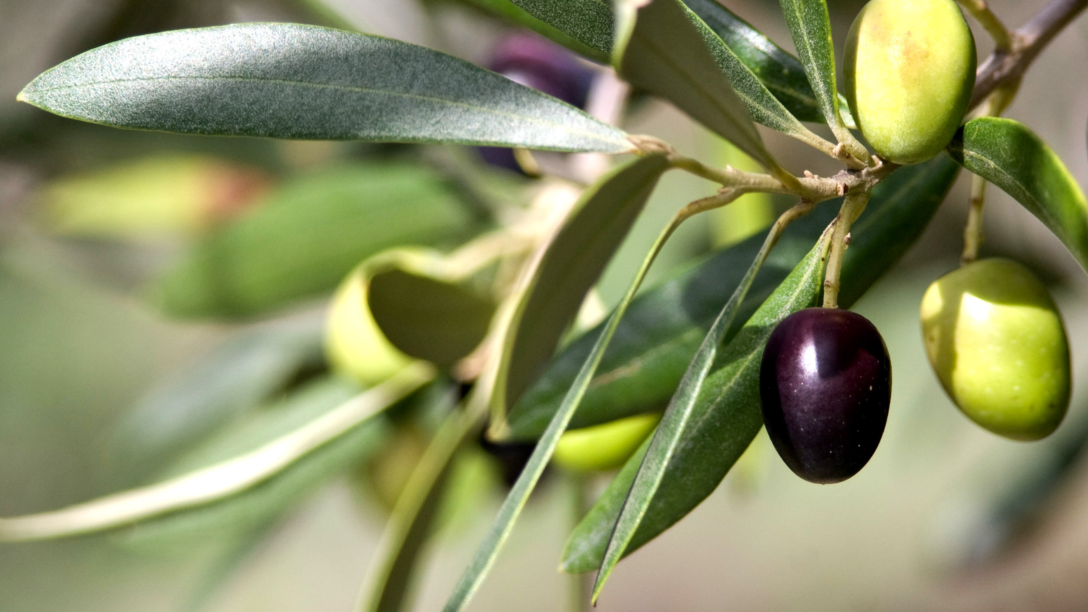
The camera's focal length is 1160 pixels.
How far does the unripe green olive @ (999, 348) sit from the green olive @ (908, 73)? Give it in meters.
Approximately 0.035 meters

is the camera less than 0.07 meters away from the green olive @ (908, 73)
No

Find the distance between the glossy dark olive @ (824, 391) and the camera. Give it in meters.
Approximately 0.115 meters

